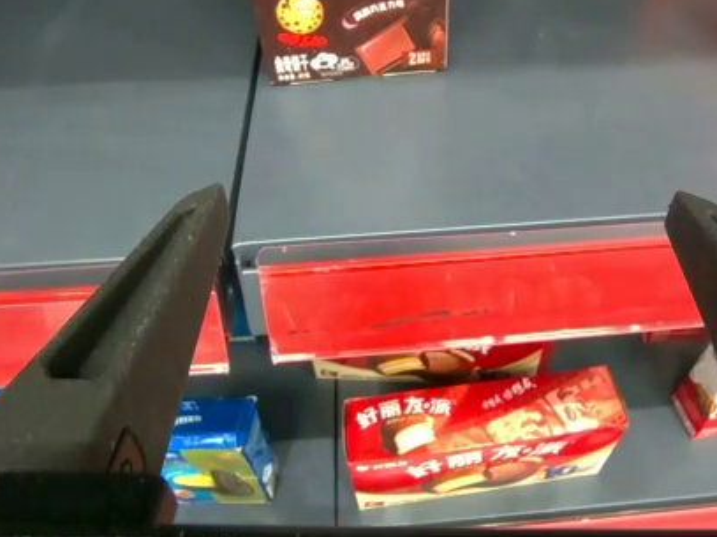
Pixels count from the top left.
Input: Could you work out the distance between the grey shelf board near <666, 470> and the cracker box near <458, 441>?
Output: about 24 centimetres
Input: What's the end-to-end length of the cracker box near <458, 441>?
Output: about 24 centimetres
